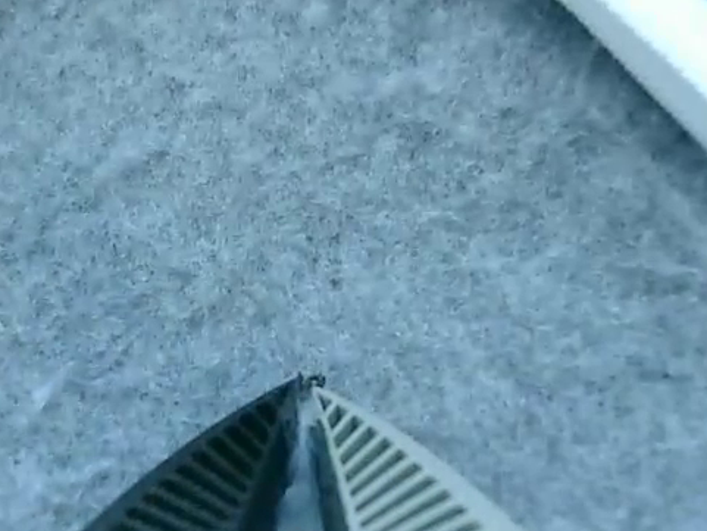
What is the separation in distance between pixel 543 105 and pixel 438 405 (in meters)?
0.06

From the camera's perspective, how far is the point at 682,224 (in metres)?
0.12

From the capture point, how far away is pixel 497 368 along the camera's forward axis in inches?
5.03

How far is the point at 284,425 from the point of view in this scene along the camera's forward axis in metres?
0.12

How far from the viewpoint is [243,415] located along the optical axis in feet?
0.39

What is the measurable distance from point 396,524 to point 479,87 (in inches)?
3.35

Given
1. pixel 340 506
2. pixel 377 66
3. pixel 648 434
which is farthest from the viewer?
pixel 377 66

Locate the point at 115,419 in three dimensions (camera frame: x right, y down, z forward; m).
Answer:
(-0.054, 0.035, 0.149)

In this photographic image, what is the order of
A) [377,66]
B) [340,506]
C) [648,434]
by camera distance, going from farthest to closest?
[377,66]
[648,434]
[340,506]

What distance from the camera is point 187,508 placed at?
0.09 meters

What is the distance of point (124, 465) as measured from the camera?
14.7 centimetres

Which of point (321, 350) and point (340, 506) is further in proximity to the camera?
point (321, 350)

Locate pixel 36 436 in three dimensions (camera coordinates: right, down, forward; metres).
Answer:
(-0.076, 0.041, 0.154)

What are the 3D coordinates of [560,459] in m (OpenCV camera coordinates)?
(0.038, 0.036, 0.123)

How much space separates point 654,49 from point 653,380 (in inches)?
2.28

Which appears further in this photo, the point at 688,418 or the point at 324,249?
the point at 324,249

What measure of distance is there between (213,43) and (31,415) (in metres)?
0.10

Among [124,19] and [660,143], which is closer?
[660,143]

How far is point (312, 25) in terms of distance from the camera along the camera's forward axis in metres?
0.15

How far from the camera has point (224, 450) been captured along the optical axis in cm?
10.8

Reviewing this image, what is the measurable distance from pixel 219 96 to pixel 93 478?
92 mm

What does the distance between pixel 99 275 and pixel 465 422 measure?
0.09 meters

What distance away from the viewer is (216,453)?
0.11 metres
